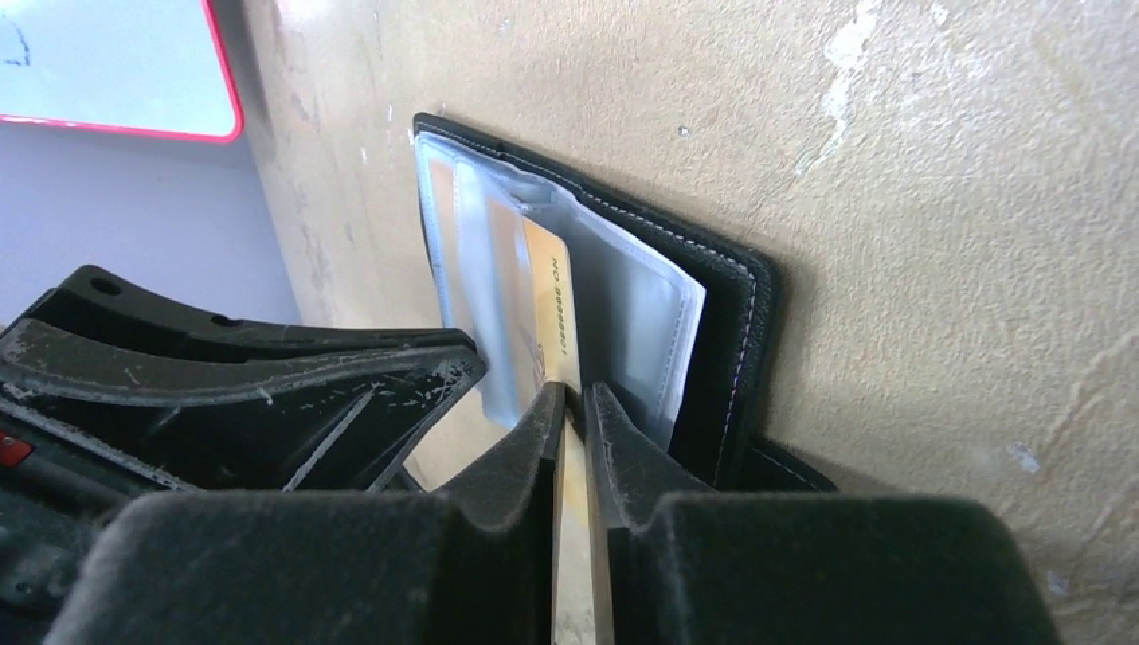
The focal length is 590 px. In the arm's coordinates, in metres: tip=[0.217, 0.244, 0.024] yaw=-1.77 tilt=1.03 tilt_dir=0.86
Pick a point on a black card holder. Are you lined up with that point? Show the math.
Black card holder: at (717, 449)
Going straight down, the gripper lands at: (625, 372)
Offset right in the image ≈ 0.039 m
Offset up in the image ≈ 0.002 m
Image right, in the arm's axes = (cos(yaw), sin(yaw)) = (cos(-1.77), sin(-1.77)) = (-0.198, -0.980)
Image up, in the arm's axes = (-sin(yaw), cos(yaw)) = (0.980, -0.198)
Move = offset right * image right + offset up * image up = 0.039 * (-0.198, -0.980) + 0.002 * (0.980, -0.198) = (-0.006, -0.039) m
New position = tip + move = (0.217, 0.244) + (-0.006, -0.039) = (0.211, 0.205) m
Length of the move = sqrt((-0.006)^2 + (-0.039)^2) = 0.039 m
Lined up (within 0.02 m)? 0.039 >= 0.02, so no
